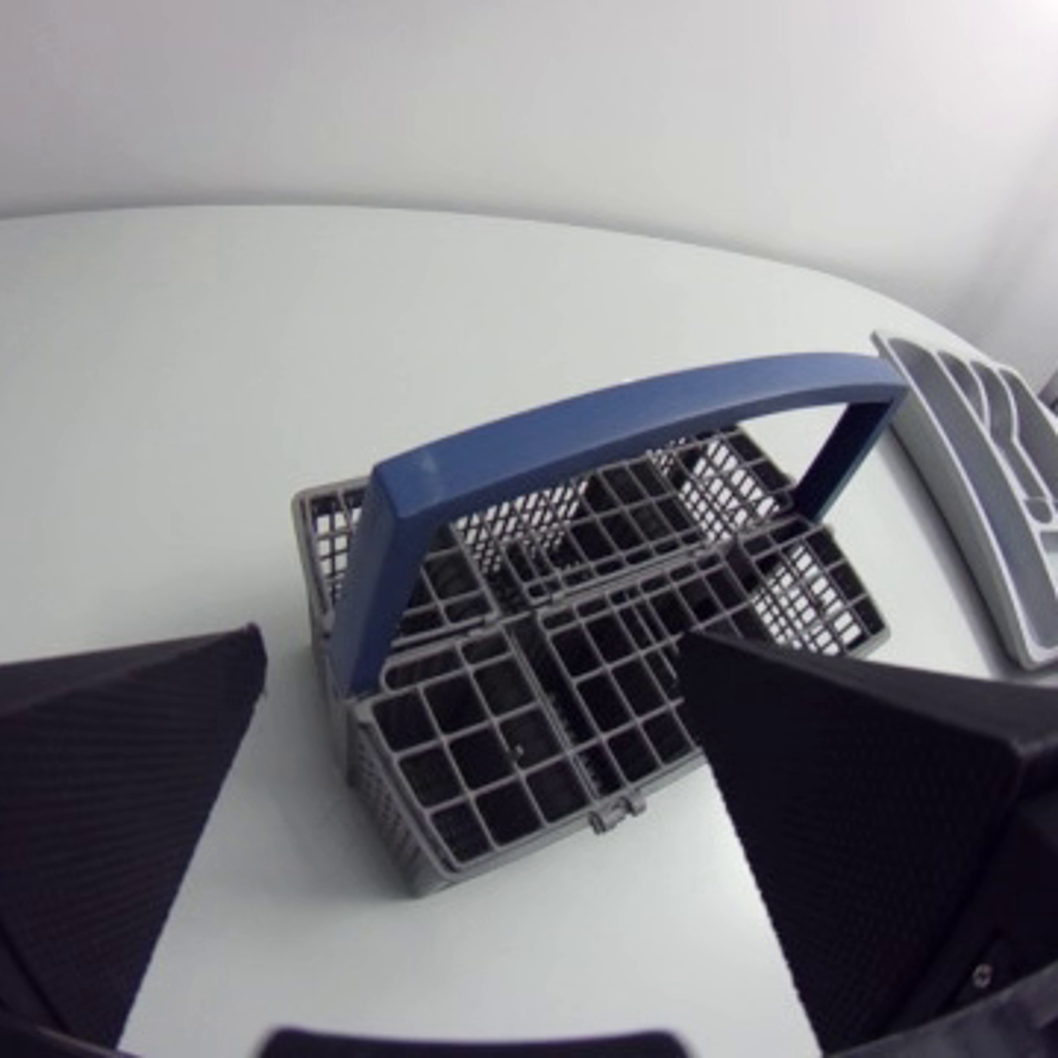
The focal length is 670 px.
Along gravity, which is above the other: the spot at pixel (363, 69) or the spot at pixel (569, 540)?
the spot at pixel (363, 69)

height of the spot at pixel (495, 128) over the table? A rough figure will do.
0.10 metres

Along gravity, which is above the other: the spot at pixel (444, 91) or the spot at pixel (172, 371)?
the spot at pixel (444, 91)

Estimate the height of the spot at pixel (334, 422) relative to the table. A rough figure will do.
0.00 metres

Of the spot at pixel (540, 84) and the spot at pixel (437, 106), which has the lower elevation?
the spot at pixel (437, 106)

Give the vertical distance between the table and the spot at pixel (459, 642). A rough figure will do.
0.12 metres

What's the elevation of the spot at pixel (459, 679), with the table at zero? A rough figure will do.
0.12 metres

